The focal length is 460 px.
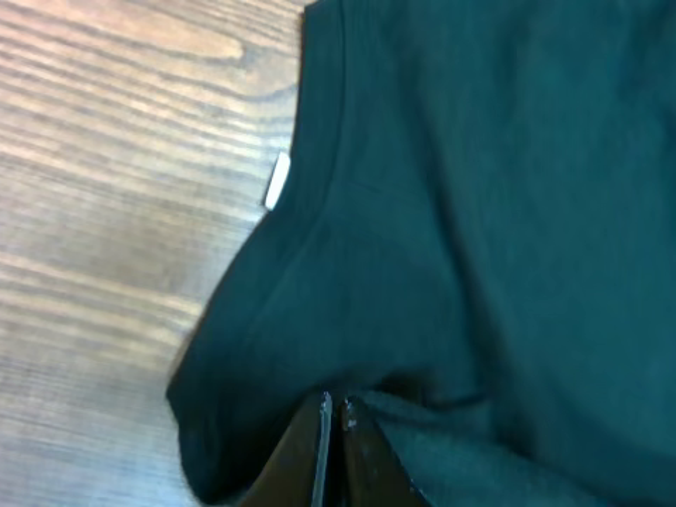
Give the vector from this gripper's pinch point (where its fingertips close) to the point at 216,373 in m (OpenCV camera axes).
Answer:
(-0.053, 0.019, 0.106)

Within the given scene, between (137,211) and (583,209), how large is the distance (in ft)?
0.742

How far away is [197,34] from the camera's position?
0.212m

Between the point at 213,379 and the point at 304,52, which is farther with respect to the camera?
the point at 304,52

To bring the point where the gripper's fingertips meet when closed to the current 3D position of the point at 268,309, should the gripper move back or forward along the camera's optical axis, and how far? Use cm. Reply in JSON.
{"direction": "forward", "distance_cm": 11.3}

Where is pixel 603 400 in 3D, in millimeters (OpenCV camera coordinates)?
(141, 78, 240)

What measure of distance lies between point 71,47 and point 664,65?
31.6 cm

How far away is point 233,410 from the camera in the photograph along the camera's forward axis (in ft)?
0.663

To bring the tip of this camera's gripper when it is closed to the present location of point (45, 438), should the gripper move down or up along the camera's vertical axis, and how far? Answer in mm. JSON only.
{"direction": "down", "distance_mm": 42}

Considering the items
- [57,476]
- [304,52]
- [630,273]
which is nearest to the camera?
[57,476]

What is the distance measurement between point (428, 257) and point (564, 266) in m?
0.077

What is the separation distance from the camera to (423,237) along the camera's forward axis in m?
0.226

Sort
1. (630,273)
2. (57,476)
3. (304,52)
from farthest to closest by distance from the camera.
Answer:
(630,273), (304,52), (57,476)

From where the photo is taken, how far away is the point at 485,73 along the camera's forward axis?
0.241 metres

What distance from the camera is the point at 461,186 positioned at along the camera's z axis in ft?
0.762

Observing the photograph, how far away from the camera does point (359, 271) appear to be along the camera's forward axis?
0.715 feet

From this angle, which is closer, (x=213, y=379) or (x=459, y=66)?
(x=213, y=379)

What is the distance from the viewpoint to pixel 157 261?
0.200 m

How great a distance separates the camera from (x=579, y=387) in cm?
23.8

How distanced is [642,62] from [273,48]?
0.212m

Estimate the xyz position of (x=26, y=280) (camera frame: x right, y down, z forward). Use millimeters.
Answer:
(-130, 11, 189)

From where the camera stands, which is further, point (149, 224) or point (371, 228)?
point (371, 228)

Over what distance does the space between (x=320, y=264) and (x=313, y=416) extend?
13.6cm

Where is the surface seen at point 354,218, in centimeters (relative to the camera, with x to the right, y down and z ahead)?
(0.8, -1.7, 22.0)

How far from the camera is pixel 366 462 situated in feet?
0.213

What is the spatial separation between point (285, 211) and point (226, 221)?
2.7 cm

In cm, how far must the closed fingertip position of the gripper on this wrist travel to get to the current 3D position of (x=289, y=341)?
11.6
